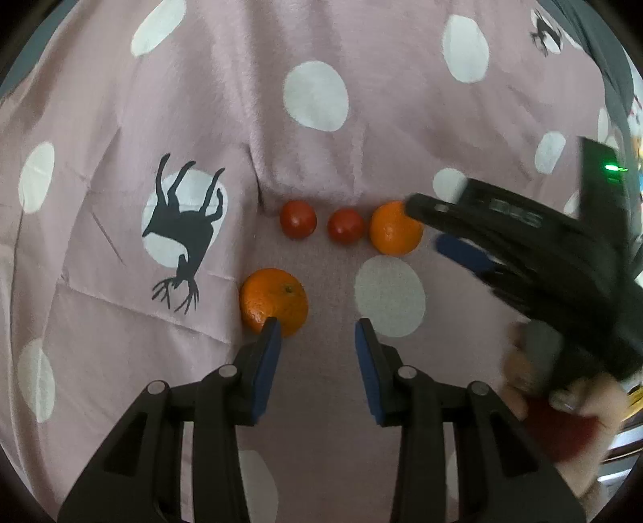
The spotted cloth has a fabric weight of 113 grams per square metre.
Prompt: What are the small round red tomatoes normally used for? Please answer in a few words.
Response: Eating, often in salads.

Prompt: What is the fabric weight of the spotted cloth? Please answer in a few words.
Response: 113 grams per square metre.

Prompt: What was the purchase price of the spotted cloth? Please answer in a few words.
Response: The photo cannot show that.

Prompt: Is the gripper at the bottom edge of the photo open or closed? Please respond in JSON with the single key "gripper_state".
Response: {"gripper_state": "open"}

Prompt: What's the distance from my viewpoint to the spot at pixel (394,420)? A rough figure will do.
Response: Looks like 0.06m.

